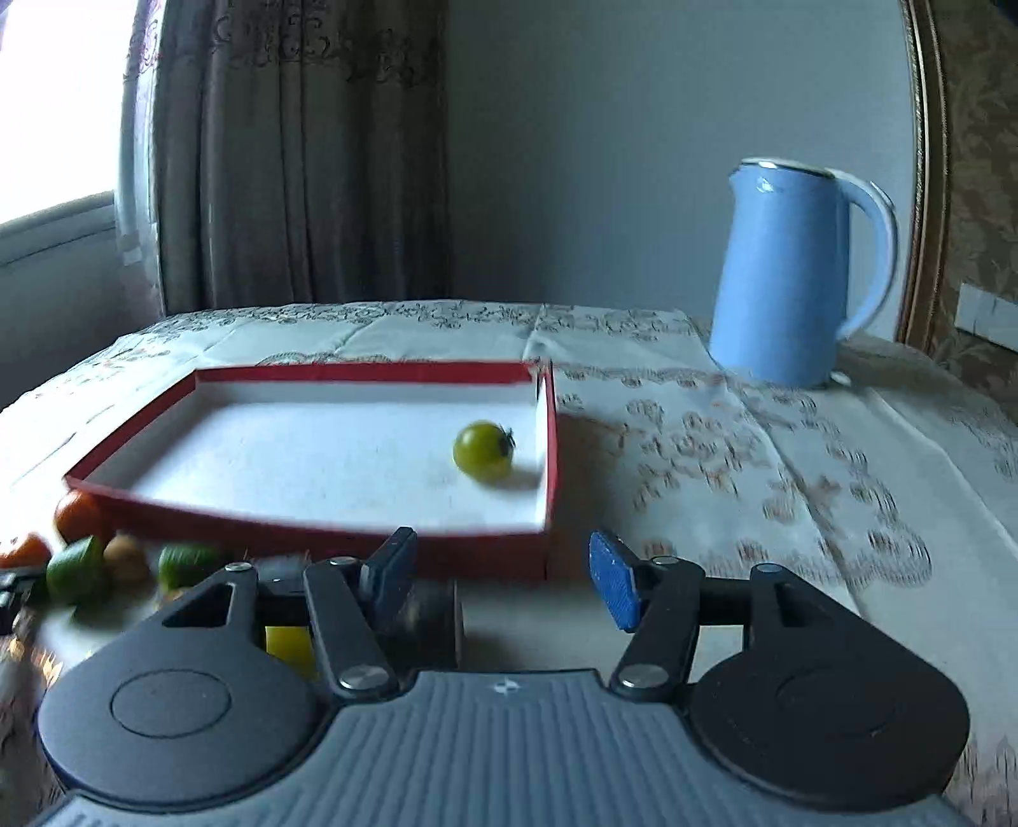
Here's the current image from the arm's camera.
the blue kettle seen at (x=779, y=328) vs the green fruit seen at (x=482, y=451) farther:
blue kettle
